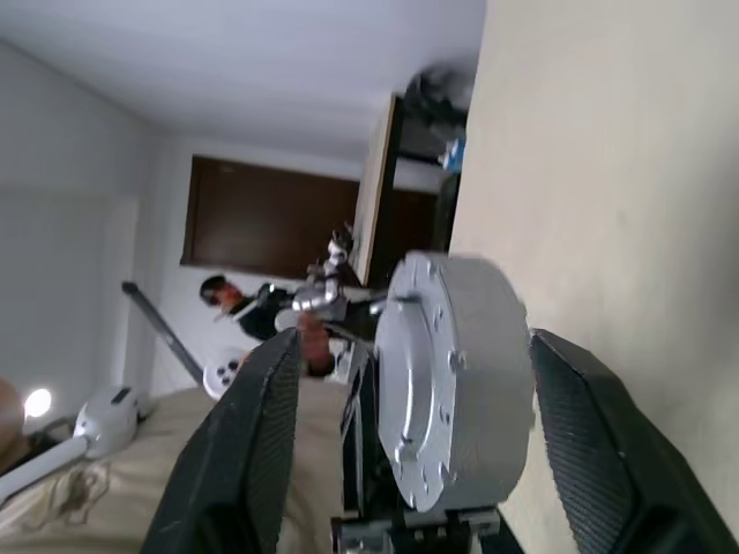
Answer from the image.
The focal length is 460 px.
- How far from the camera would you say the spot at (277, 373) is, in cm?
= 8.6
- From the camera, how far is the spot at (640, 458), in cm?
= 6.8
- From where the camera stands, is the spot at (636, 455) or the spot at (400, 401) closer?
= spot at (636, 455)
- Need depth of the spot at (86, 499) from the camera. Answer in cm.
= 55.4
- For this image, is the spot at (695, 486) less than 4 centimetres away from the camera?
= No
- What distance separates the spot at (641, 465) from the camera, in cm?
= 6.7
